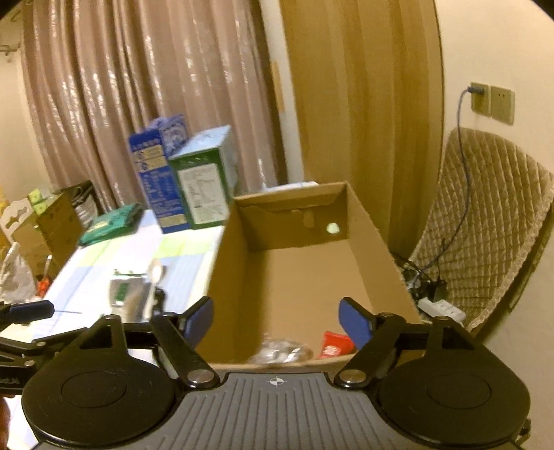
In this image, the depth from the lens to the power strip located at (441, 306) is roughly 25.4 inches.
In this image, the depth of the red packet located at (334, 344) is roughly 12.6 inches.
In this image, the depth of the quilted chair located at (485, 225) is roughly 20.0 inches.
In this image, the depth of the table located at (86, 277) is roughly 22.0 inches.
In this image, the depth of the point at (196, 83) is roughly 50.0 inches.
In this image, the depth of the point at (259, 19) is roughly 41.9 inches.
